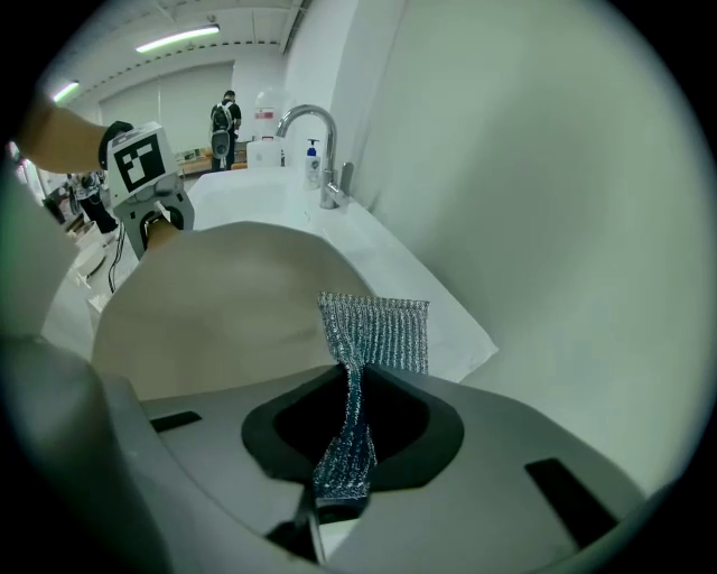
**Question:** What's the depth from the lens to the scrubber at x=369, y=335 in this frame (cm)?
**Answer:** 11 centimetres.

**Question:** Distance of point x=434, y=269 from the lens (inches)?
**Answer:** 16 inches.

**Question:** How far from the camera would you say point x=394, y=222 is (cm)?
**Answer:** 51 centimetres.

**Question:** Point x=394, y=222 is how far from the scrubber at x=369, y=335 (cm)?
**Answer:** 47 centimetres.

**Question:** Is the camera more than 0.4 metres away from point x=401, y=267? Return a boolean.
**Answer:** False

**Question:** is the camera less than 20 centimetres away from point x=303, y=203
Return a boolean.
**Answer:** False

